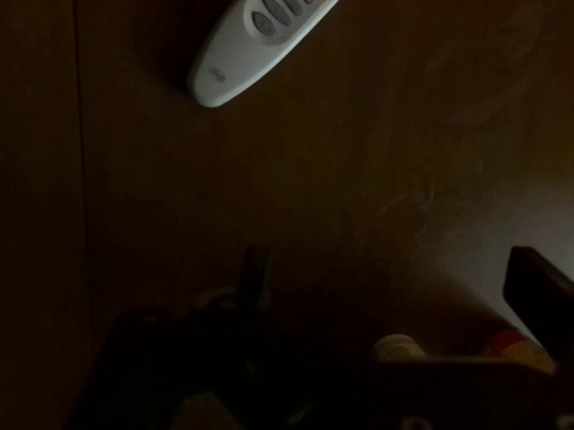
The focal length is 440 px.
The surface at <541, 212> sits 402 millimetres from the camera.
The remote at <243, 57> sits 289 millimetres from the camera.
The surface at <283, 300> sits 386 millimetres from the camera.
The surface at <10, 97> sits 308 millimetres from the camera.
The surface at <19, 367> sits 365 millimetres from the camera.
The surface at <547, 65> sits 364 millimetres from the camera.
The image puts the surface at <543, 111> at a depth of 375 millimetres.
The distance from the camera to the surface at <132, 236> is 350 millimetres.
